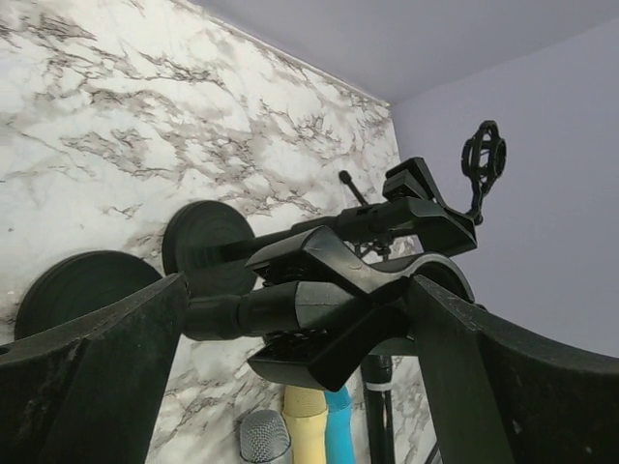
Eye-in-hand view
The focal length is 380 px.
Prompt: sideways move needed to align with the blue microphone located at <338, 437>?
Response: That's 38 mm right.

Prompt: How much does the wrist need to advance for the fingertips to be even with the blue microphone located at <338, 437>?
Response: 20 mm forward.

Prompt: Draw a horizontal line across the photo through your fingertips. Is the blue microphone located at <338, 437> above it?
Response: No.

